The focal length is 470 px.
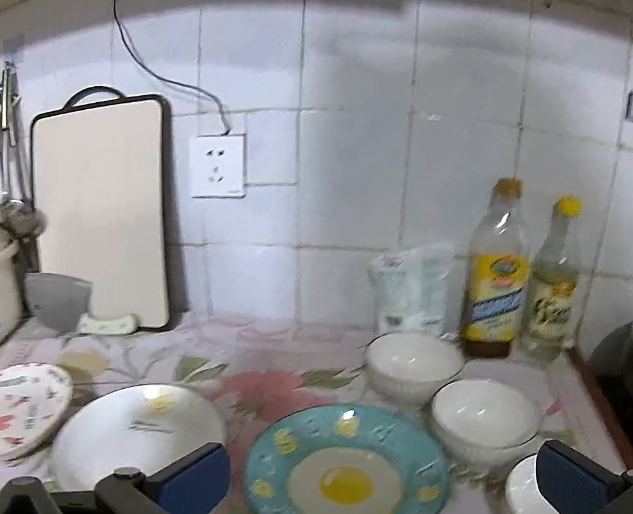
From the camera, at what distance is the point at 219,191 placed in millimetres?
712

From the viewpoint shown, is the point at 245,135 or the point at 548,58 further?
the point at 245,135

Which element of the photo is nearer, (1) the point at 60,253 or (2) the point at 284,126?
(2) the point at 284,126

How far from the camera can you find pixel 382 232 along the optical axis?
69.8cm

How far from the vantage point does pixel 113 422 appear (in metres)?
0.522

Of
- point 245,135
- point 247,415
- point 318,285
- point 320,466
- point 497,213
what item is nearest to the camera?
point 320,466

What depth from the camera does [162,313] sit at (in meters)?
0.734

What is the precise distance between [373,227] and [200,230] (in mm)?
269

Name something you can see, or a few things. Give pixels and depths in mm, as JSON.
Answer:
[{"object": "egg plate", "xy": [348, 479], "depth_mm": 444}]

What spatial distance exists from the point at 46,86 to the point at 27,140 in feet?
0.333

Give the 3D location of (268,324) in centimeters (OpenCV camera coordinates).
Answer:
(-7.7, 10.7, 76.1)

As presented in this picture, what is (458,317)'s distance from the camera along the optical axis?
70.9cm

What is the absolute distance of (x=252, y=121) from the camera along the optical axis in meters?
0.672

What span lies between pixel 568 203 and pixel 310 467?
0.480 meters

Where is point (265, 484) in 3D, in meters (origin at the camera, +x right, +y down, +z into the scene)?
(-0.055, 0.219, 0.427)

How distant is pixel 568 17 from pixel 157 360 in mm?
762

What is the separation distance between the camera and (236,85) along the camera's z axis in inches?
25.85

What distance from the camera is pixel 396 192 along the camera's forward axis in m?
0.673
